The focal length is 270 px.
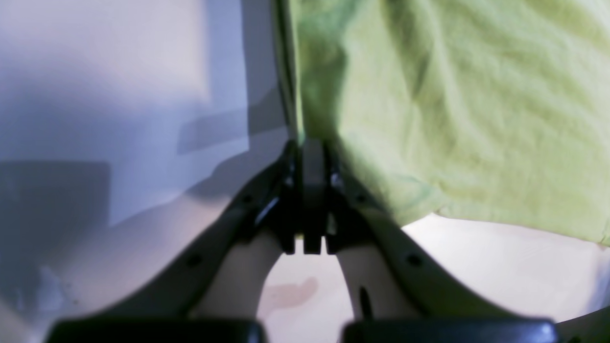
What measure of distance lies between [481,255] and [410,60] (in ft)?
0.491

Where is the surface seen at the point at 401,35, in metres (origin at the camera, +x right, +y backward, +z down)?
(0.049, -0.136, -0.070)

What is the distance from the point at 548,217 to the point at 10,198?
313 millimetres

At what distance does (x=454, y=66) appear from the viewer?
0.150 metres

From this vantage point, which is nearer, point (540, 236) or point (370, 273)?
point (370, 273)

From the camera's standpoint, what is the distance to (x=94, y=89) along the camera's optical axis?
4.01 inches

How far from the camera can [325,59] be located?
0.397 ft

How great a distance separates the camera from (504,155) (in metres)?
0.171

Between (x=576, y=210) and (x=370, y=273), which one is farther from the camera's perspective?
(x=576, y=210)

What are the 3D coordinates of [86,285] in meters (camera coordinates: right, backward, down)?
(-0.095, -0.115, 0.049)

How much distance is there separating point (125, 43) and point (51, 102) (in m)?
0.035

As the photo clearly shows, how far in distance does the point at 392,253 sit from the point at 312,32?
0.100 meters

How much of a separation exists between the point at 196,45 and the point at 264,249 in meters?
0.088

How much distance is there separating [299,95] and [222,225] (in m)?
0.072

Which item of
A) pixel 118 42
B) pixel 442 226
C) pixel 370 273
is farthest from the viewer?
pixel 442 226

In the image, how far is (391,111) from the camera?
0.140 metres

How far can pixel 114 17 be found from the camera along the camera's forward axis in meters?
0.101

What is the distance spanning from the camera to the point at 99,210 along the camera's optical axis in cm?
11.1

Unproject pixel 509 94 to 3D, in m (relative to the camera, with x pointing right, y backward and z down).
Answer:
(0.129, -0.165, -0.049)

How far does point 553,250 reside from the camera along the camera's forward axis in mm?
215

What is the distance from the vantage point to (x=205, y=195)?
122 mm

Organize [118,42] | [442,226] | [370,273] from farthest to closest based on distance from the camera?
[442,226] → [118,42] → [370,273]

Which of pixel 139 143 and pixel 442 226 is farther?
pixel 442 226
